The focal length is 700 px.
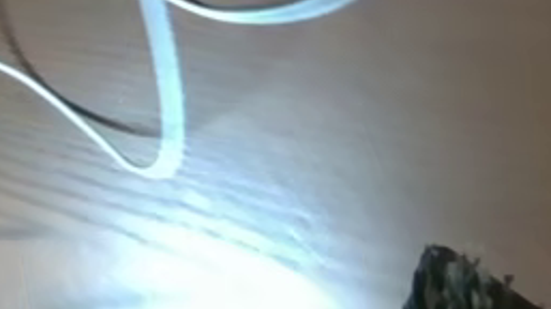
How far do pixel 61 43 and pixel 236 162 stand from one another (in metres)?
0.096

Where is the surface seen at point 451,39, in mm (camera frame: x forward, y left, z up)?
(277, -66, 44)

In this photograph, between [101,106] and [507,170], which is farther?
[101,106]

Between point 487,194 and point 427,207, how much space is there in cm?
2.3

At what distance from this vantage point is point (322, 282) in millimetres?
312

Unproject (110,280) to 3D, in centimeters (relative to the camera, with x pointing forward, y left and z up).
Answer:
(33.0, 7.9, -5.9)

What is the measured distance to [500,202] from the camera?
0.290 meters

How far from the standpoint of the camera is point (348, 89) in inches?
11.35

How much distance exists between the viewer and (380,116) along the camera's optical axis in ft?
0.948

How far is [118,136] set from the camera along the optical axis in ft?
1.018

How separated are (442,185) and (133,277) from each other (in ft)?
0.469

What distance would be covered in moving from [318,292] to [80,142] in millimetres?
124

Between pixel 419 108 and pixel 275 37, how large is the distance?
0.062 metres

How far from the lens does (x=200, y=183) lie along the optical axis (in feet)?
1.015

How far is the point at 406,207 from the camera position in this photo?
0.297 metres

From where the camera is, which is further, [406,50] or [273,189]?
[273,189]

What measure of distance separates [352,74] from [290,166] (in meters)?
0.047

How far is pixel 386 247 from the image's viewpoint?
303 mm

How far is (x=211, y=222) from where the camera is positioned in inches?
12.34

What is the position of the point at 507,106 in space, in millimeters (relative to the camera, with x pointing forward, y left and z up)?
(280, -85, 19)
